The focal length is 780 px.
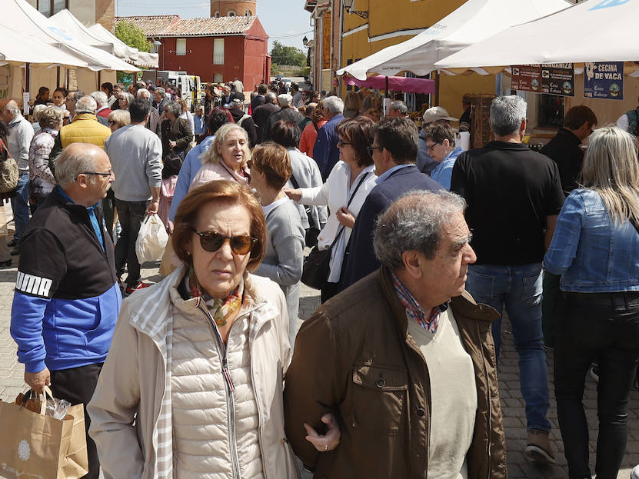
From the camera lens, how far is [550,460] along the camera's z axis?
435cm

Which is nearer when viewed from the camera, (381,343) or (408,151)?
(381,343)

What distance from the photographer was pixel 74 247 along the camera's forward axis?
11.3 ft

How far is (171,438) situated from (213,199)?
2.27 ft

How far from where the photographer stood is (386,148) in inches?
165

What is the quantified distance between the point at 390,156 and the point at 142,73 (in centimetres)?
4573

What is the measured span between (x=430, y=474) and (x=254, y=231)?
35.7 inches

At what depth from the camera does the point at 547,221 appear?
4.50 meters

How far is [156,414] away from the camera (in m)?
2.25

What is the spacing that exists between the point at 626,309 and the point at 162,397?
234 cm

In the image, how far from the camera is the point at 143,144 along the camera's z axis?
763cm

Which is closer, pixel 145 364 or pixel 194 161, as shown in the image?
pixel 145 364

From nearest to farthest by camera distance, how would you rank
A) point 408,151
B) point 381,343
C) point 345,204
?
point 381,343 < point 408,151 < point 345,204

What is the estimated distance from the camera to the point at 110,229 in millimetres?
9292

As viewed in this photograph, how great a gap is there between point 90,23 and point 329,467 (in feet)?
138

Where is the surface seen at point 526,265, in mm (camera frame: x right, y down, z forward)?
(1208, 154, 4454)

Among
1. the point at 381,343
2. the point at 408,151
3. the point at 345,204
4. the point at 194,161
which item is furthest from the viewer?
the point at 194,161

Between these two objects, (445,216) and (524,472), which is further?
(524,472)

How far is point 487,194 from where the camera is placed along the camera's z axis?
447cm

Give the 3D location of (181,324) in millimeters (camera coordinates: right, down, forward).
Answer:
(-390, 241, 2287)

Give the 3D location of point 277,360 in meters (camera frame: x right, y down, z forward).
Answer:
(-0.12, 0.36, 2.37)

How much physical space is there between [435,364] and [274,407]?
0.49 m

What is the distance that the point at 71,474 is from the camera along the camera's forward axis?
11.2 ft
